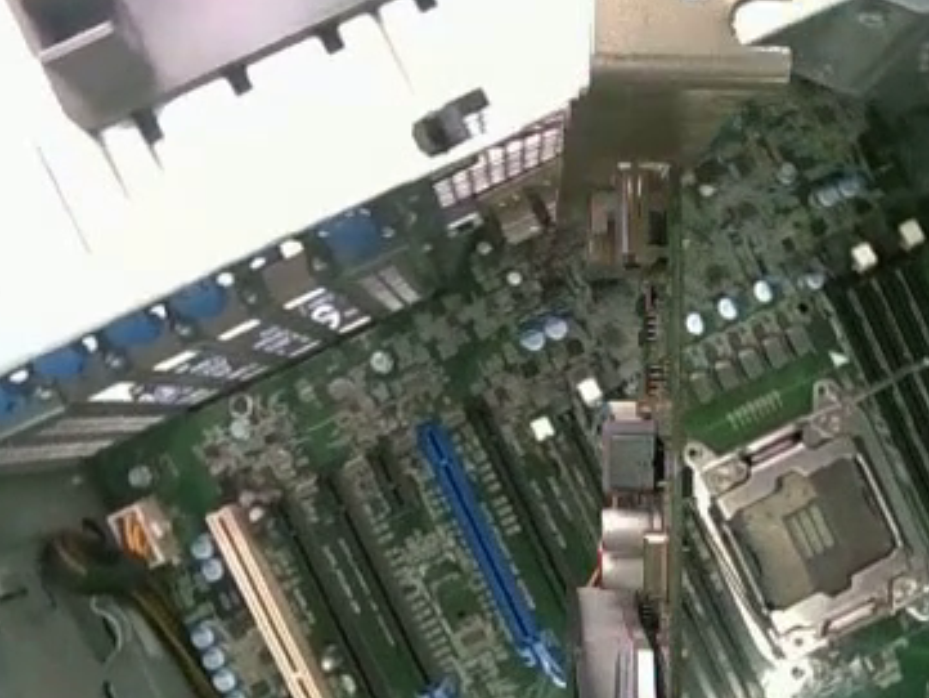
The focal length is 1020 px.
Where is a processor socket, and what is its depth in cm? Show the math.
Position in the image: (814, 544)
Opposite edges: (769, 434), (855, 627)
Span in the image = sqrt((855 - 769)^2 + (627 - 434)^2) = 211 px
Actual span: about 8.2 cm
Depth = focal length * actual span / span in the image = 1020 * 8.2 / 211 = 39.6 cm
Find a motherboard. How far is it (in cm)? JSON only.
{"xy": [366, 531], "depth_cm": 38.4}
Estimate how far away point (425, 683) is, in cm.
37.7
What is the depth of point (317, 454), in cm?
38.3
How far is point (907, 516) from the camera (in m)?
0.393
